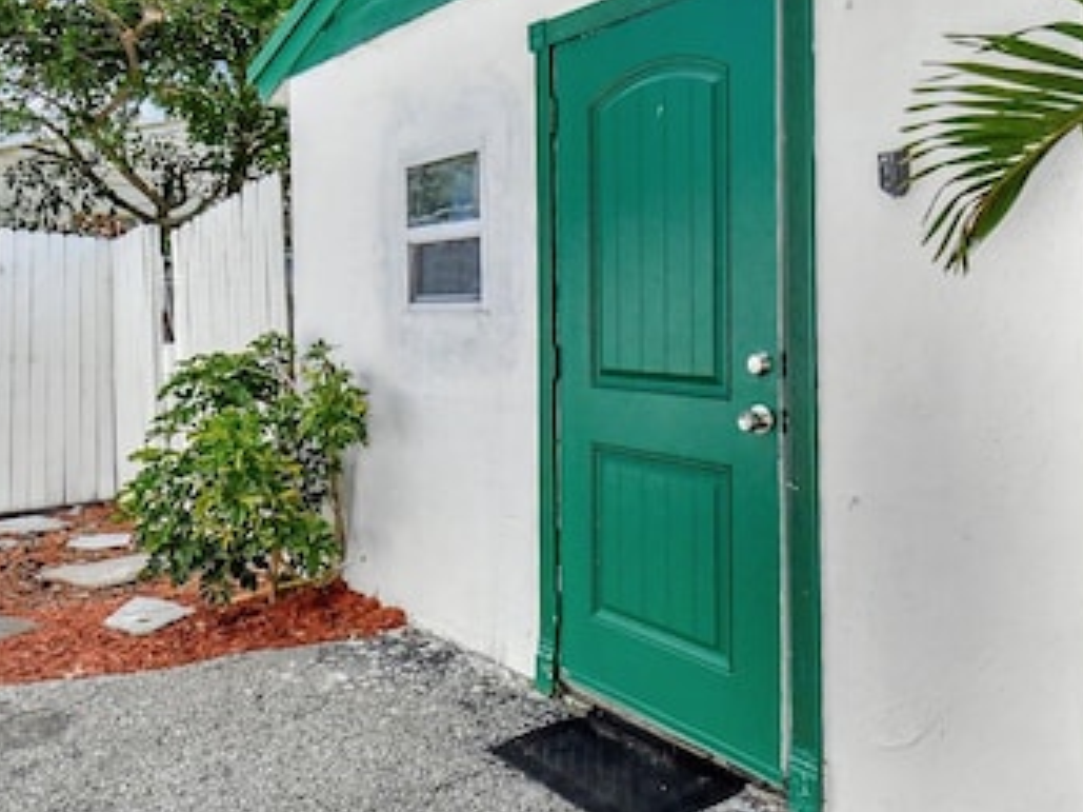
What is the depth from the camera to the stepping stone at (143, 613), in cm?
442.6
